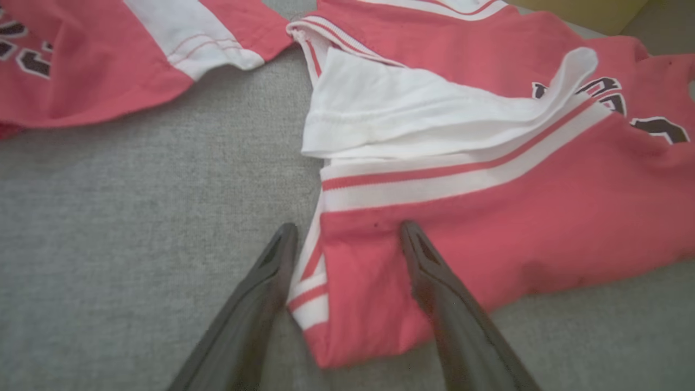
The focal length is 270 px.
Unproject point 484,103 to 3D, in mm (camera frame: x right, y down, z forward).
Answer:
(61, -37, 115)

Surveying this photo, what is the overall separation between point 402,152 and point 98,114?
116 millimetres

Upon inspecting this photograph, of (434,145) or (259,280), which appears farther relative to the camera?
(434,145)

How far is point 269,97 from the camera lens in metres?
0.124

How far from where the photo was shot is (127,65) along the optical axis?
0.108 m

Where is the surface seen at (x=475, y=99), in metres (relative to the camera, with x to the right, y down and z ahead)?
(0.057, -0.039, 0.115)

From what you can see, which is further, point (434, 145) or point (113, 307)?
point (434, 145)

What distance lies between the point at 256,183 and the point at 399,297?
0.065m

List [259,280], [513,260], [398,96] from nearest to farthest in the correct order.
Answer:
1. [259,280]
2. [513,260]
3. [398,96]

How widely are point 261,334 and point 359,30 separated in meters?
0.175

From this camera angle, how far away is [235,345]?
58 mm

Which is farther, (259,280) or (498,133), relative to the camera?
(498,133)

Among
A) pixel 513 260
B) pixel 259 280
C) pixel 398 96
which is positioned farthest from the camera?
pixel 398 96

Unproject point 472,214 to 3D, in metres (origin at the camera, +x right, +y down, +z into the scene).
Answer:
(0.050, 0.011, 0.104)

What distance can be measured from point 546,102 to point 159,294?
0.540 feet

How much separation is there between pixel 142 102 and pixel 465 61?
177 millimetres

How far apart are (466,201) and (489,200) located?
1.1 cm

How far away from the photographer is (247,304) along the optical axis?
67 mm

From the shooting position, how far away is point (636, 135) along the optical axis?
12.9cm

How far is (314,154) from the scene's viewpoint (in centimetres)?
10.7

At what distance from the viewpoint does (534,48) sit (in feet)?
0.616

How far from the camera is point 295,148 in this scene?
0.111 metres

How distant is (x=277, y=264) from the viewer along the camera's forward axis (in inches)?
3.09
